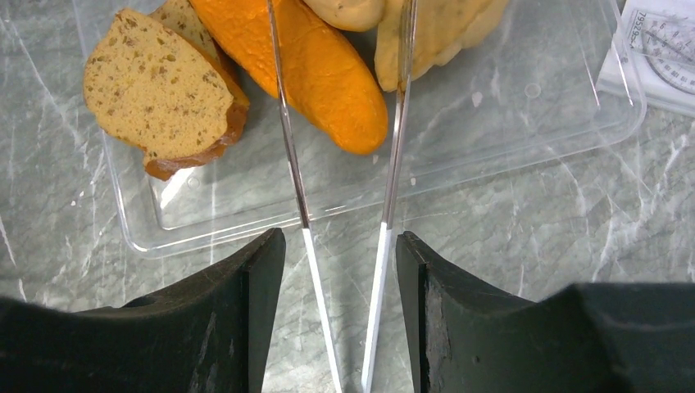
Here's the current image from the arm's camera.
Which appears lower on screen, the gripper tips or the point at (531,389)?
the point at (531,389)
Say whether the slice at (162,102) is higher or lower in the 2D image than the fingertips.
higher
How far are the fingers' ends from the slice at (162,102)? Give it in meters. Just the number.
0.165
